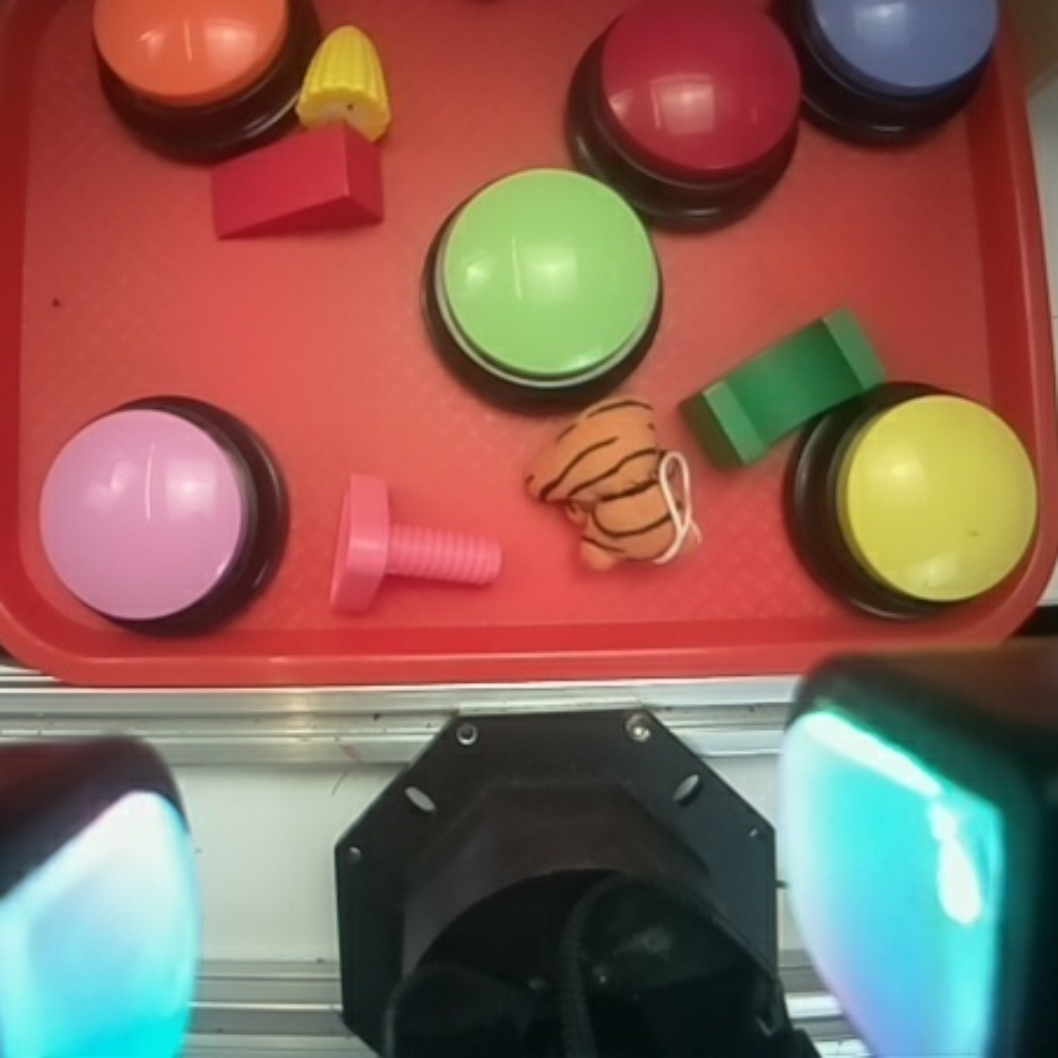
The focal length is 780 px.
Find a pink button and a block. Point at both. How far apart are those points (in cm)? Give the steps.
Pink button: pixel (150, 513), depth: about 24.6 cm
Block: pixel (307, 186), depth: about 26.8 cm
Difference across the image: about 12.3 cm
Depth difference = 26.8 - 24.6 = 2.2 cm
Distance = sqrt(difference across the image^2 + depth difference^2) = sqrt(12.3^2 + 2.2^2) = 12.5 cm
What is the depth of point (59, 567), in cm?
24.8
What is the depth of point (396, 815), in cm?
26.2
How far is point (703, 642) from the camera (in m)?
0.274
